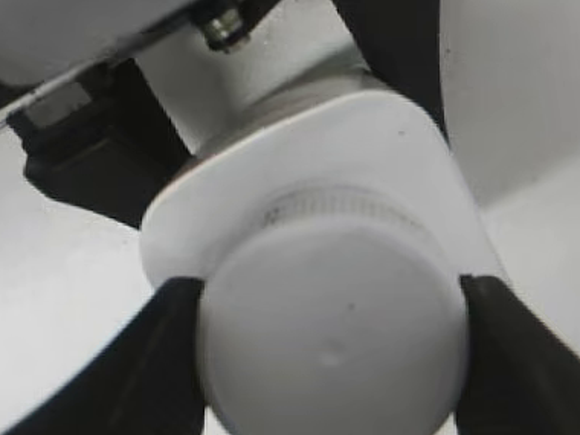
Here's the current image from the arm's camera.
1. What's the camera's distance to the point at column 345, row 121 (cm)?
Roughly 11.6 cm.
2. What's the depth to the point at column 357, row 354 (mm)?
Roughly 96 mm from the viewpoint.
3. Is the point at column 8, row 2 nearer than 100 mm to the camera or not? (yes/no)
yes
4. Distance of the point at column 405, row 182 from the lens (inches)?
Approximately 4.6 in.
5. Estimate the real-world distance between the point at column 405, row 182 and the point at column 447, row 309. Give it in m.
About 0.028 m apart.
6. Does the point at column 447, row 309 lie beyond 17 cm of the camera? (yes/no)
no
